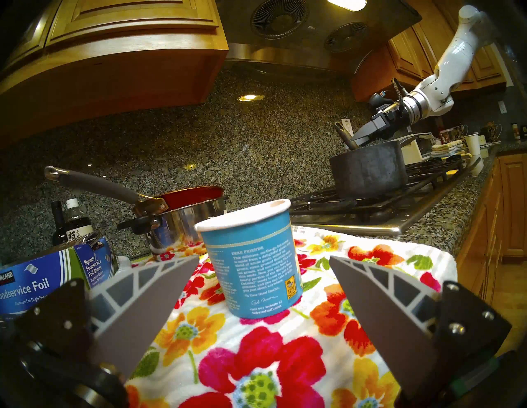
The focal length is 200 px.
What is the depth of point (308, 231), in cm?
34.3
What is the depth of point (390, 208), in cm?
29.3
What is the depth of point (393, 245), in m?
0.20
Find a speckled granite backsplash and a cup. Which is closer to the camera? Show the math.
Speckled granite backsplash: at (268, 149), depth: about 81.6 cm
Cup: at (249, 244), depth: about 14.3 cm
Comparison: 14.3 < 81.6
Closer: cup
